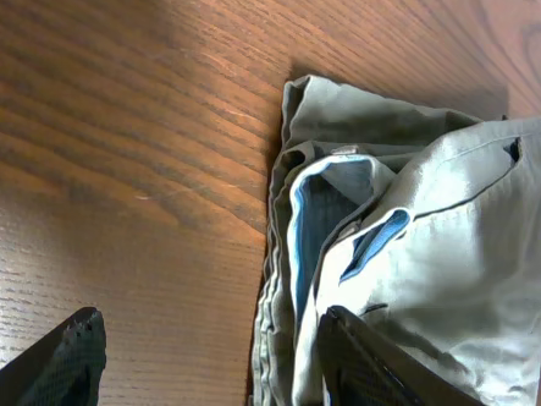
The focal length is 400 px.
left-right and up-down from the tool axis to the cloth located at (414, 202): Right 10.3 cm, down 2.3 cm.
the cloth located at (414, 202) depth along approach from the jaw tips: 10.7 cm.
